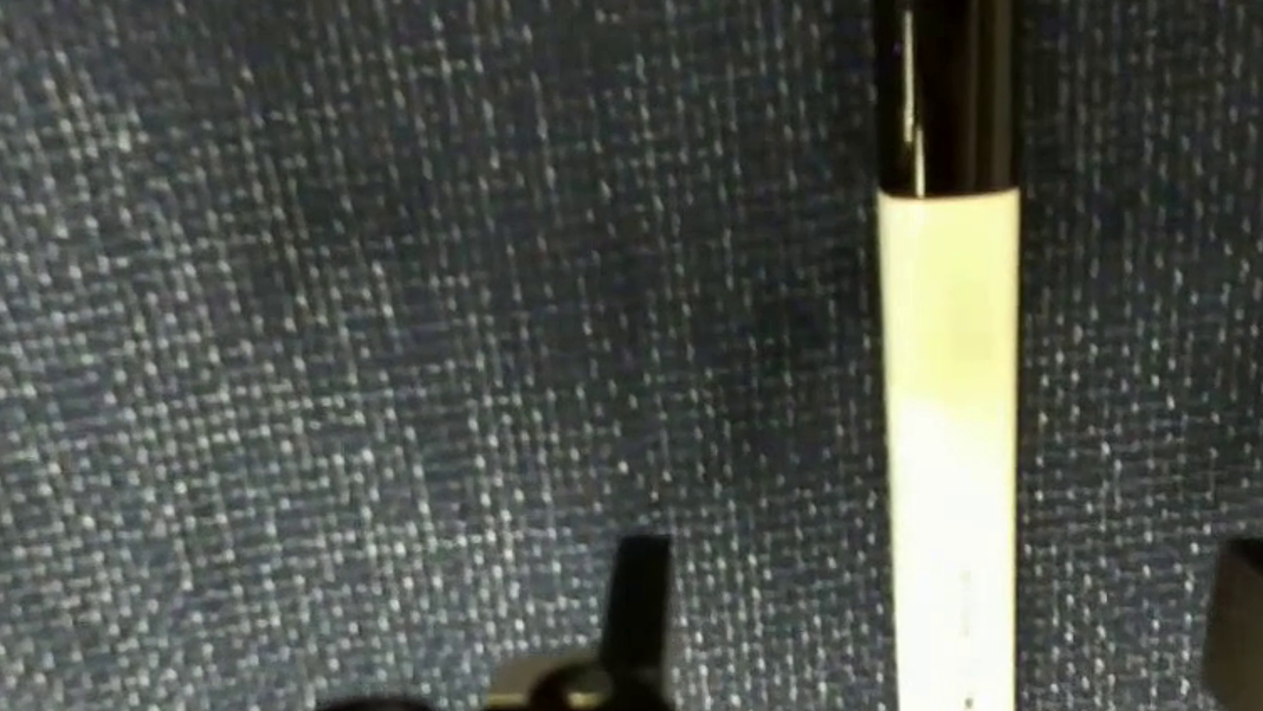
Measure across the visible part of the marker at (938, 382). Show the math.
Actual size ≈ 1.7 cm
Edges: (885, 383), (1014, 382)
Apparent size = √((1014 - 885)² + (383 - 382)²) = 129 px
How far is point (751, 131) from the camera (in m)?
0.160
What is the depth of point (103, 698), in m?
0.189
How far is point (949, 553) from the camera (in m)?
0.171
